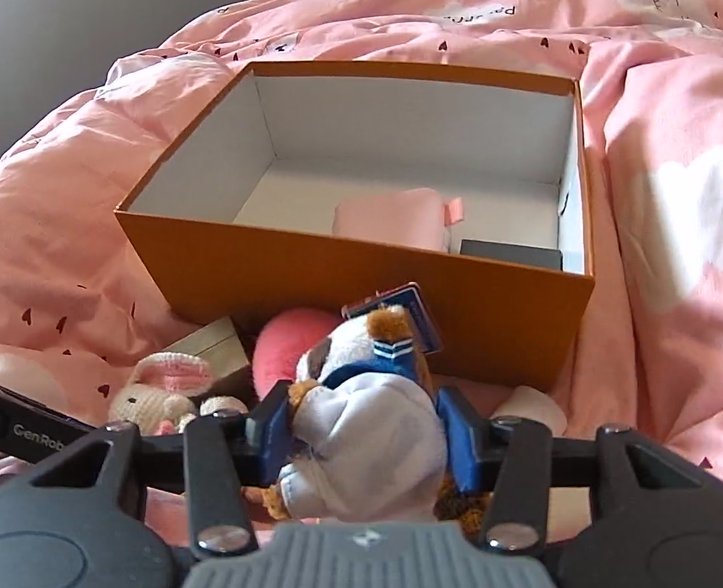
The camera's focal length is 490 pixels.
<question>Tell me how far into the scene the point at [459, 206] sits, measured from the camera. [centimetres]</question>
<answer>Around 36.1 cm.</answer>
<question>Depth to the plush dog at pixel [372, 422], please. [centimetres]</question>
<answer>12.2 cm or so.</answer>
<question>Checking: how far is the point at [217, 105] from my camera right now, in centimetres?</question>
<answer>About 38.7 cm from the camera.</answer>
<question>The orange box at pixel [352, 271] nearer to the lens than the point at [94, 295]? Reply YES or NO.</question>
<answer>YES</answer>
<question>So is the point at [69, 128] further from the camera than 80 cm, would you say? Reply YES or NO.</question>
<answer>NO</answer>
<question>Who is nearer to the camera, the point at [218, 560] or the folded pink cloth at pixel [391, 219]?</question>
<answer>I'd say the point at [218, 560].</answer>
